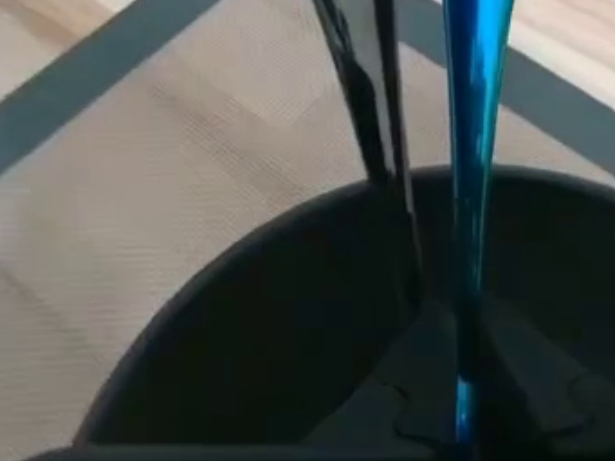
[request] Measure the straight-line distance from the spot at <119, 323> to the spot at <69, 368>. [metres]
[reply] 0.019
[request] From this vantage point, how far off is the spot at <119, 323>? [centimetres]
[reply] 19.3
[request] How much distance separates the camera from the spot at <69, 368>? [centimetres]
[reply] 18.9
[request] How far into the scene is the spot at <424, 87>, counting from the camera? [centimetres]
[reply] 21.7
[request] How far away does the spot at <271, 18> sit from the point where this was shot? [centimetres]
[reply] 23.7
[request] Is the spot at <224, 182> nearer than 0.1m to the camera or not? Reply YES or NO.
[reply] NO.
